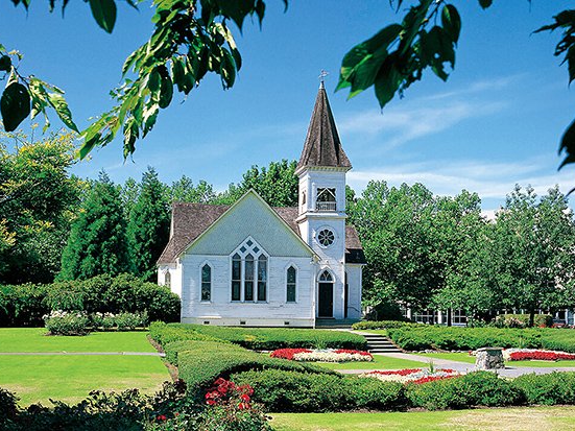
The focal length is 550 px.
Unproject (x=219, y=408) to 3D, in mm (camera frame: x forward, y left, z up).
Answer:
(9096, 1123, -3196)

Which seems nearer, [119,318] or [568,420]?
[568,420]

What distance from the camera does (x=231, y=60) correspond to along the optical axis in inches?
136

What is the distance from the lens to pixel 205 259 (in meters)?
33.3

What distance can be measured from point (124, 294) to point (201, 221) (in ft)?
27.6

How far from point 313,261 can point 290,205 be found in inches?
931

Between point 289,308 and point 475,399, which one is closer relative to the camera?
point 475,399

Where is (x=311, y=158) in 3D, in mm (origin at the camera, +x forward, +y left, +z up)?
(37117, -1617, 3868)

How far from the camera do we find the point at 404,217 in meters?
44.5

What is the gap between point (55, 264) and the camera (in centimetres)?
4956

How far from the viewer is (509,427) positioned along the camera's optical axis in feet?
35.6

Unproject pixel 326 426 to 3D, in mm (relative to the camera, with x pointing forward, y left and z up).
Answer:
(10510, -737, -4023)

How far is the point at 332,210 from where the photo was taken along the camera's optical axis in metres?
37.3

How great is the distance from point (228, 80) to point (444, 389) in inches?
467

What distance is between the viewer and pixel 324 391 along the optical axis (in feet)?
41.0

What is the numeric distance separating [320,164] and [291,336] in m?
14.2

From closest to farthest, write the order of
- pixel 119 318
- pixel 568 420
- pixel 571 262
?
1. pixel 568 420
2. pixel 119 318
3. pixel 571 262

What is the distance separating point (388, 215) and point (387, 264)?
4.06 m

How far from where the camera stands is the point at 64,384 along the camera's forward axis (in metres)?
14.0

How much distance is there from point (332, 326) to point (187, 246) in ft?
34.5

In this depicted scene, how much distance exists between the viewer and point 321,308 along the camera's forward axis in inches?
1453

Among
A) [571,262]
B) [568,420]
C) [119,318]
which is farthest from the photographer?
[571,262]

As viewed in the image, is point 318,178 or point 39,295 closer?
point 39,295
